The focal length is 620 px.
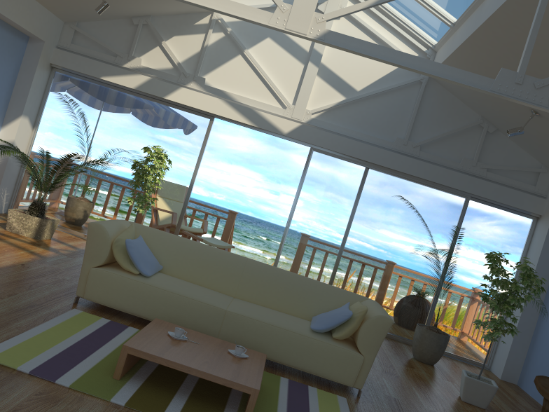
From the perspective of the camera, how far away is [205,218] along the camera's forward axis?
388 inches

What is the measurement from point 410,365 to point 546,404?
5.62 ft

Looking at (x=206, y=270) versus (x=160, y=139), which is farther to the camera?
(x=160, y=139)

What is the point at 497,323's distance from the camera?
5.69 metres

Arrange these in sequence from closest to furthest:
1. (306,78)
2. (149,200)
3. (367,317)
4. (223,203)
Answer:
(367,317)
(149,200)
(306,78)
(223,203)

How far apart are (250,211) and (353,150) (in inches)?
273

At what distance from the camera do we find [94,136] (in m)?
7.92

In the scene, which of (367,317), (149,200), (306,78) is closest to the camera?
(367,317)

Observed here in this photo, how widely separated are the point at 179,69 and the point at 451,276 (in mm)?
4149

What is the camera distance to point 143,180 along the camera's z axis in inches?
281

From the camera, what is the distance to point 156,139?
7883 mm

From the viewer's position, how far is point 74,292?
16.7ft

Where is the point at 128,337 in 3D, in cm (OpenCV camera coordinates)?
(-101, 91, 430)

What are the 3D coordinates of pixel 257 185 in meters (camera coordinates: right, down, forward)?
(-0.40, -0.48, 14.38)

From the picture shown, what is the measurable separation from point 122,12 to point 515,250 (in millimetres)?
5671

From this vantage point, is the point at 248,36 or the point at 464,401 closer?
the point at 464,401

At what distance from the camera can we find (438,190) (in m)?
7.71

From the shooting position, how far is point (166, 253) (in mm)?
5338

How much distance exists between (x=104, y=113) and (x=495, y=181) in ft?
16.3

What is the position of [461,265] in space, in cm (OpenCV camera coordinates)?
(231, 73, 775)

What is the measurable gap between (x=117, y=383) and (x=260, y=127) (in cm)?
478

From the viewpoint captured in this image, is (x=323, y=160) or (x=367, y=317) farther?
(x=323, y=160)

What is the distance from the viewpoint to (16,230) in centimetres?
677
